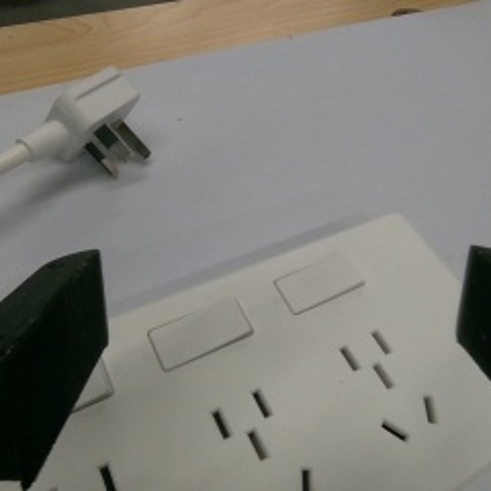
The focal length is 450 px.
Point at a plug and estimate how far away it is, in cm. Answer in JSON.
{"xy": [86, 127], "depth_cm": 17.4}
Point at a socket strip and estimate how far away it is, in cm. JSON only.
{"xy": [344, 402], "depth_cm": 12.9}
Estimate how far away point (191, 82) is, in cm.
24.4
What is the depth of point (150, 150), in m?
0.21
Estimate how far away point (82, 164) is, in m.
0.20
